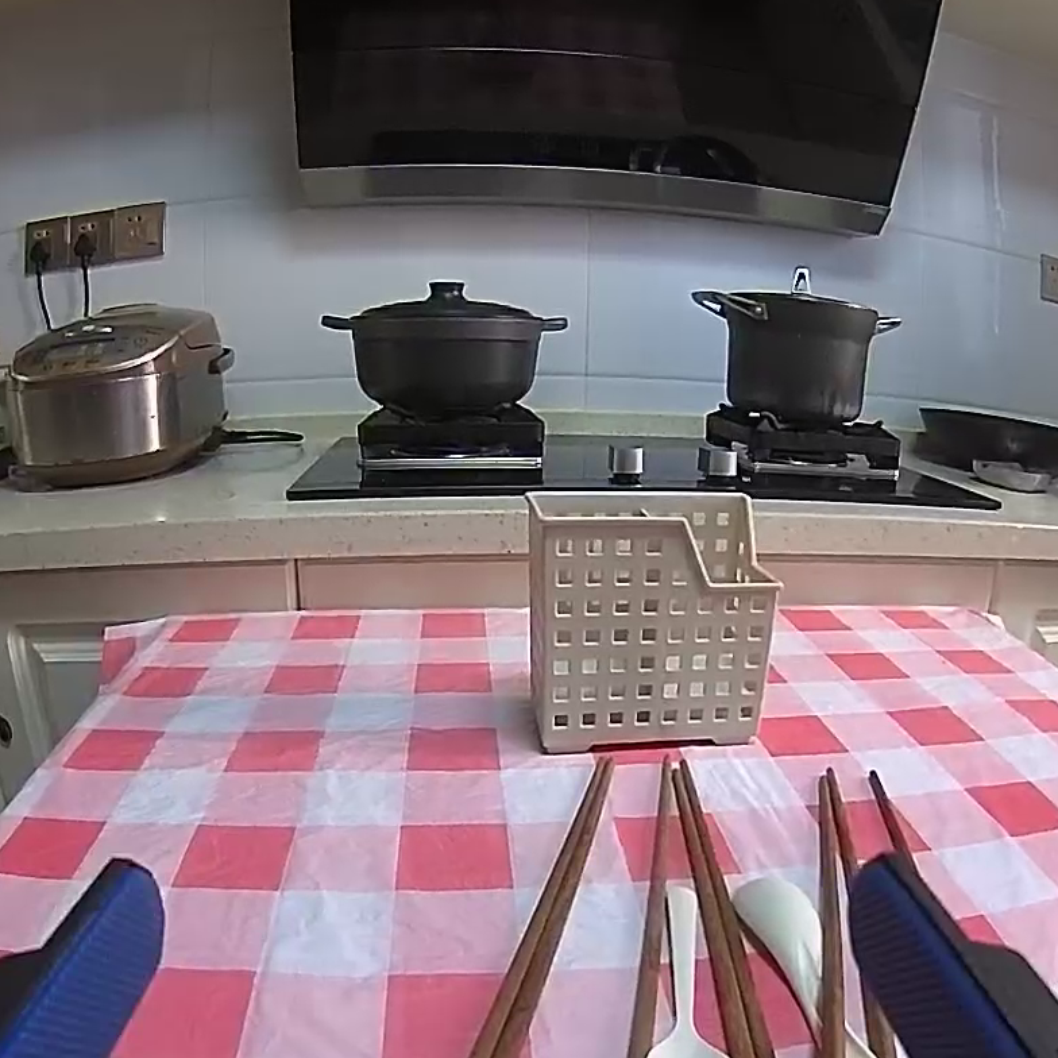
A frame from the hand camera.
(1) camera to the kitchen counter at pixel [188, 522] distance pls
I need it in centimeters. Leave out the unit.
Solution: 72.0
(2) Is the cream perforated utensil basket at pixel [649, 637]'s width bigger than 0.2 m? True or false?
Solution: false
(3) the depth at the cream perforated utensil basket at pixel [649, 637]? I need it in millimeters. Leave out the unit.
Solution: 491
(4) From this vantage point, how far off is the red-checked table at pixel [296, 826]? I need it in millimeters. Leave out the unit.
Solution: 431
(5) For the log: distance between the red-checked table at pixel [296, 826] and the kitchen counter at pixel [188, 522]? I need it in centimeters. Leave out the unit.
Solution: 39.7
